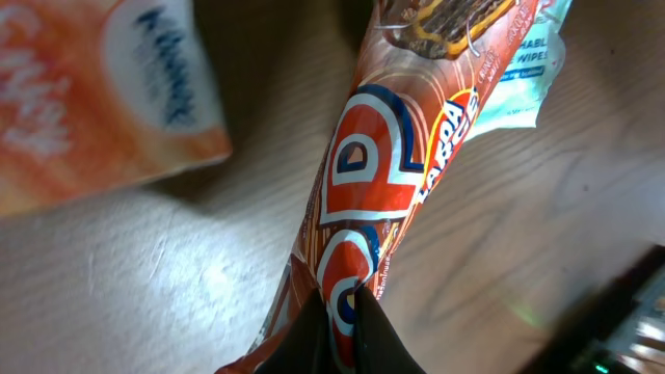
**Question:** Which is more close to camera, the point at column 343, row 192 or the point at column 526, row 213?
**Answer:** the point at column 343, row 192

**Question:** The point at column 423, row 242 to the point at column 631, row 147, how far in millimeters? A rough figure will do.
**Answer:** Around 253mm, point to point.

**Question:** The point at column 423, row 242 or the point at column 631, row 147: which one is nearer the camera?
**Answer:** The point at column 423, row 242.

**Question:** What's the depth of the point at column 445, row 302 in this frame in millimeters? A rough figure will do.
**Answer:** 230mm.

**Question:** Where along the depth axis is the point at column 322, row 32, counting from the camera in millimeters? A rough figure will do.
**Answer:** Its depth is about 136mm.

**Question:** How long would a straight line from the point at column 322, row 32 to the point at column 182, row 300 be in millimeters? A rough figure will do.
**Answer:** Looks like 123mm.

**Question:** Camera distance of the point at column 182, row 300 in millimeters? A rough figure will do.
**Answer:** Maybe 138mm.

**Question:** What is the Euclidean distance between the point at column 343, row 192 and the point at column 526, row 213 in millimeters? A rough figure will do.
**Answer:** It comes to 225mm.

